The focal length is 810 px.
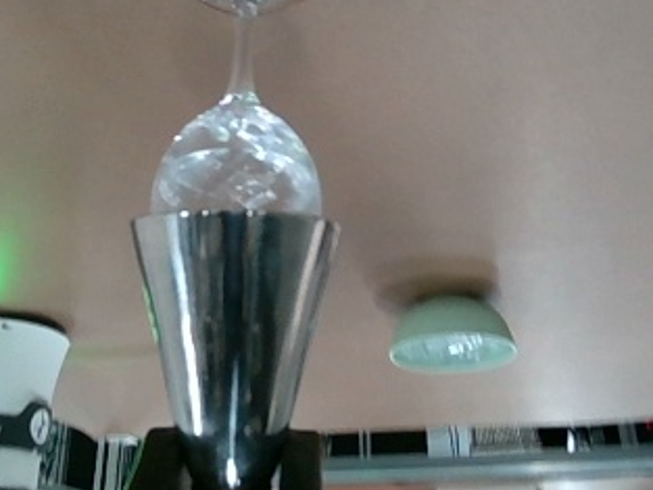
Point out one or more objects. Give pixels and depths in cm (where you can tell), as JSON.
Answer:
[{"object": "glass", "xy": [238, 144]}, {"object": "cup", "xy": [234, 320], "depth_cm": 14.1}]

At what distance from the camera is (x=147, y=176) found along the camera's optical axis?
62.8cm

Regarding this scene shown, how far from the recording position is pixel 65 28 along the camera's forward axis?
0.463 meters

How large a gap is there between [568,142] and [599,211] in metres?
0.127

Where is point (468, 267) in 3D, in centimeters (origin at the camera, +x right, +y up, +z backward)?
(13.9, -2.2, -81.1)

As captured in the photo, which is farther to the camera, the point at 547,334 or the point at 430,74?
the point at 547,334

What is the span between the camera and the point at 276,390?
146 millimetres

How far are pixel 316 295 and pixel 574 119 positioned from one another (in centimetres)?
46.3

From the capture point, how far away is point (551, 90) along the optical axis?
53.4 cm

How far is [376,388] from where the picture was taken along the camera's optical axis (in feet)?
4.103

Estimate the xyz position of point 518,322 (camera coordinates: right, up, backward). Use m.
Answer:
(0.225, -0.090, -0.972)

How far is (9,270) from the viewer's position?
79.9 cm

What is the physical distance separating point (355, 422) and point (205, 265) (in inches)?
53.94

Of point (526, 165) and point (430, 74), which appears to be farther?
point (526, 165)

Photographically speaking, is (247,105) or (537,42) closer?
(247,105)

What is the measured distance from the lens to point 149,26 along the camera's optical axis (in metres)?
0.465

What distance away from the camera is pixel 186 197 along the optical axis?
0.347 m

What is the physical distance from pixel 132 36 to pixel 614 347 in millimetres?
806
